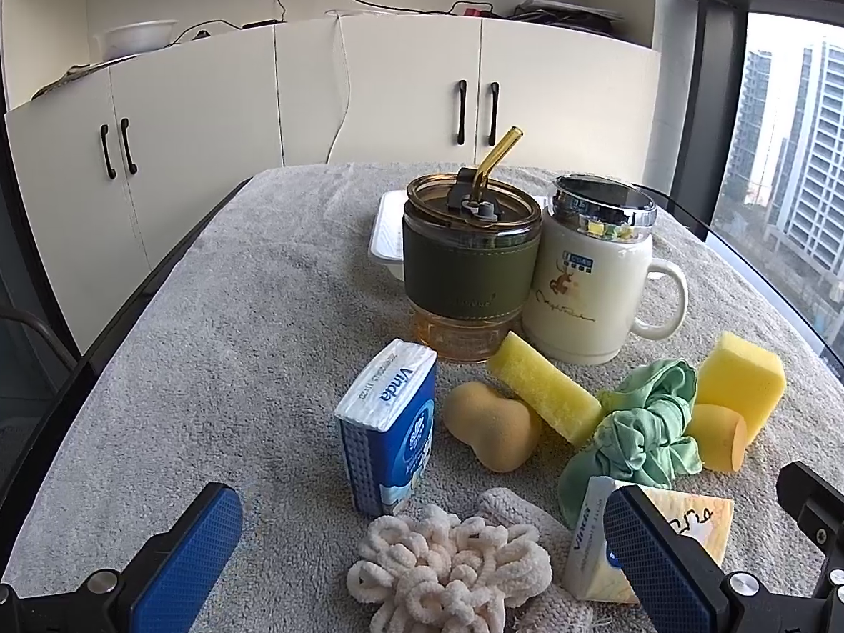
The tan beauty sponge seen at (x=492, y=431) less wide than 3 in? yes
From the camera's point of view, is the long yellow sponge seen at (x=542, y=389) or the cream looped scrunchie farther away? the long yellow sponge
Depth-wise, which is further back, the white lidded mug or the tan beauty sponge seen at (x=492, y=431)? the white lidded mug
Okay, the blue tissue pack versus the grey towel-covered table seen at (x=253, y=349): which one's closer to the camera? the blue tissue pack
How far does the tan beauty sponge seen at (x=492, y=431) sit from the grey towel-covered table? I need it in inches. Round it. 8 in
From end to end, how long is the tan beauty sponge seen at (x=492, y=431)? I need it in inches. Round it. 2 in
